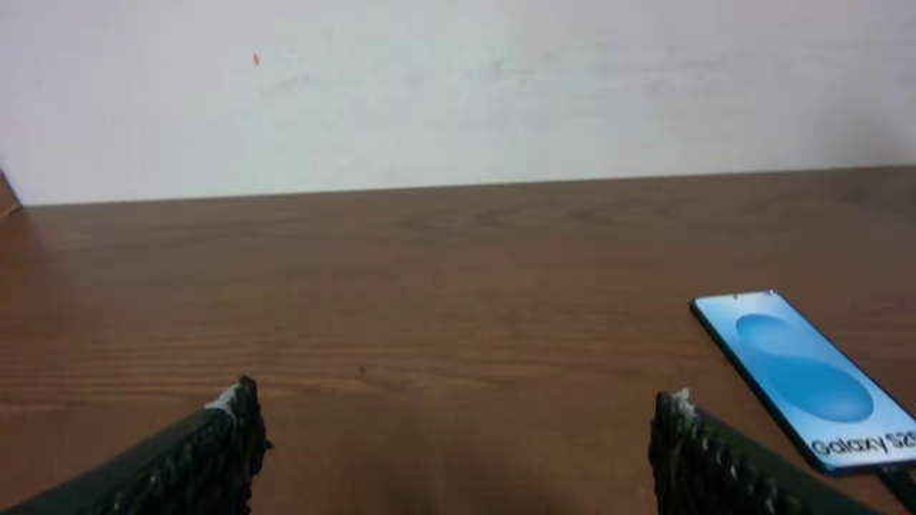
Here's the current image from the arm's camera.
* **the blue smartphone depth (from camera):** 282 millimetres.
